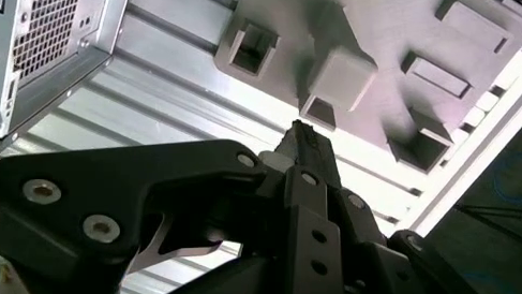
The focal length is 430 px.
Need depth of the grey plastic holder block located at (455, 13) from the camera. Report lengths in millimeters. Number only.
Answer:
317
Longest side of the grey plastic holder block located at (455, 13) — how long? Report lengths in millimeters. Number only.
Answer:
60
